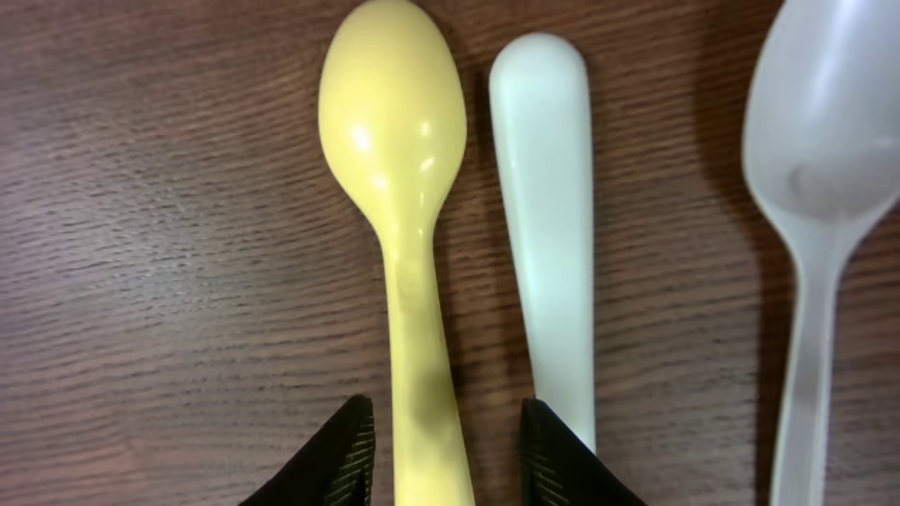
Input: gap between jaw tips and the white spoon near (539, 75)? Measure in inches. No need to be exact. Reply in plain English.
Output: About 3 in straight-line.
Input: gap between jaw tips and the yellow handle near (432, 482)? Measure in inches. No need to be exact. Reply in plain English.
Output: About 1 in straight-line.
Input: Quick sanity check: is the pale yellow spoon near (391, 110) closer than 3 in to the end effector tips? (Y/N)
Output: Y
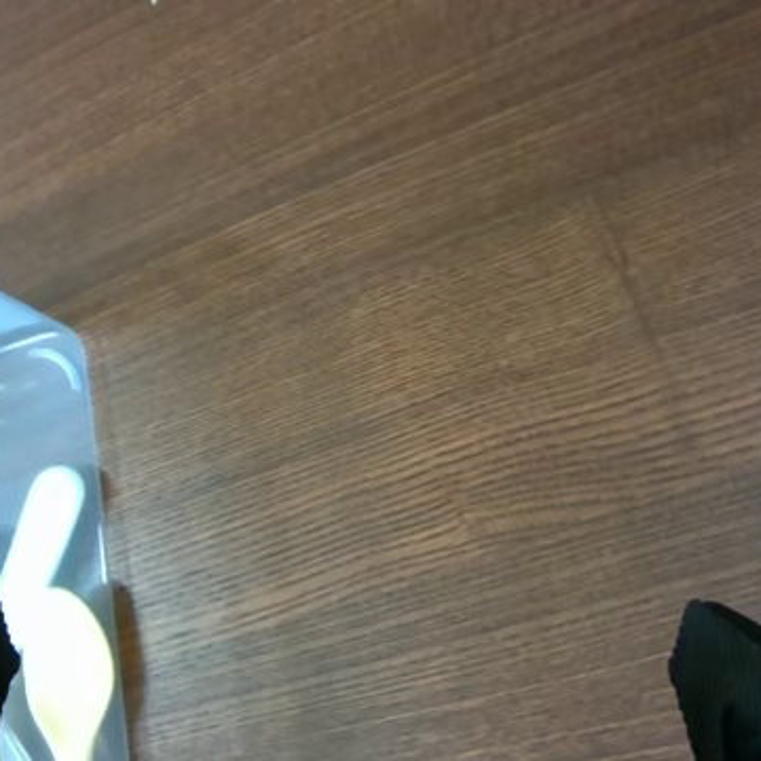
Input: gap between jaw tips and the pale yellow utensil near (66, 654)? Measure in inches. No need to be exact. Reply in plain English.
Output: About 7 in straight-line.
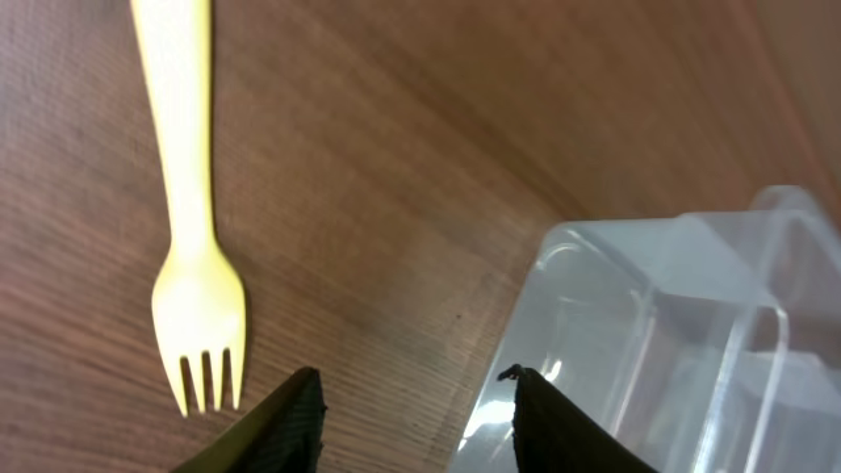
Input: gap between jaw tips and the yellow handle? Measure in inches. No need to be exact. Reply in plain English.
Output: About 5 in straight-line.
